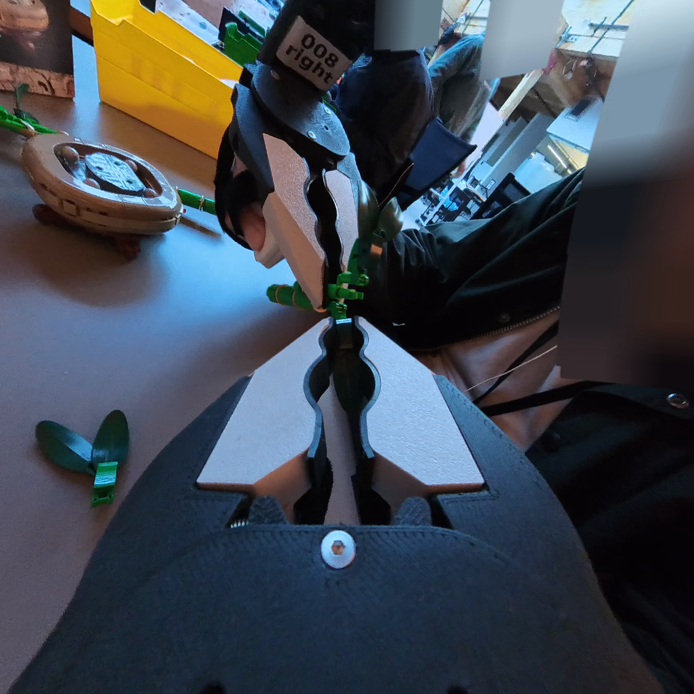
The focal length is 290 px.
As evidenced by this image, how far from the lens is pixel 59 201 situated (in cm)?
20.5

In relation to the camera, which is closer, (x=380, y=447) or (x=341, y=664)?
(x=341, y=664)

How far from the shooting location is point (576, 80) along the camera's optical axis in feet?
15.699

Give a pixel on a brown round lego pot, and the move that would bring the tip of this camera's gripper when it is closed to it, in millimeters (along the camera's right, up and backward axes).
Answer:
(101,188), offset (-190, 109, -74)

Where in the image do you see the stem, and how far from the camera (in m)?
(356, 262), 0.142 m

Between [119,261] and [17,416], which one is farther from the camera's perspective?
[119,261]

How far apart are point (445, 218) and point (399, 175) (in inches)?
129.48

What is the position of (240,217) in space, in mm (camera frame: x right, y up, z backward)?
(-66, 80, -181)

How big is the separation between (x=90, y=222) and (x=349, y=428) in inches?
10.28

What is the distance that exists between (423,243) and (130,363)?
369 millimetres

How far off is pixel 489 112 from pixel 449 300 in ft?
13.701

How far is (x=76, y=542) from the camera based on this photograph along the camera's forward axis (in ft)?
0.450

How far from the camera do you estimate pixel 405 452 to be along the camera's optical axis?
0.071m

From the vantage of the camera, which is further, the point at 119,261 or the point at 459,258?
the point at 459,258

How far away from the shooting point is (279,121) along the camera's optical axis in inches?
6.72

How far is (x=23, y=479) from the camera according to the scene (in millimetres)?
141

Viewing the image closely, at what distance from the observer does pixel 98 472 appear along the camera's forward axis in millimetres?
144

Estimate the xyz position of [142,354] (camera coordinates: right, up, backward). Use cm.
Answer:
(-14.8, -0.5, -21.1)

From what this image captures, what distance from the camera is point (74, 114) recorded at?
1.137ft
